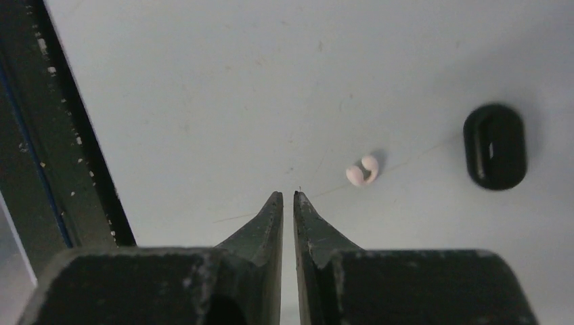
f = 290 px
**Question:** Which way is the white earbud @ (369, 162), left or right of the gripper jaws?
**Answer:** right

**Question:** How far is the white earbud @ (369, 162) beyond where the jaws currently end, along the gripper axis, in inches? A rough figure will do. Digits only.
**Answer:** 3

